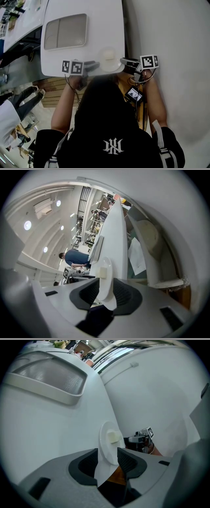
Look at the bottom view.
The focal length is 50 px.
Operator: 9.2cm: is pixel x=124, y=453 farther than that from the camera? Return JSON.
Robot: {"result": false}
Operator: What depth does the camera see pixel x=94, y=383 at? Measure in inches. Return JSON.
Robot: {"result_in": 11.3}
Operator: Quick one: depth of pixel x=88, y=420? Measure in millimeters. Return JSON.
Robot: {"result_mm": 140}
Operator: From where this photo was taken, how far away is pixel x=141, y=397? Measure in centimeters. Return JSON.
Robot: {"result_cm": 35.1}
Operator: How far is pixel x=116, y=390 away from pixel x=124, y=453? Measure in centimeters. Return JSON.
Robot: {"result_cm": 62.0}
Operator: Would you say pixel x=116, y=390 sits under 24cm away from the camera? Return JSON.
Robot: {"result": false}
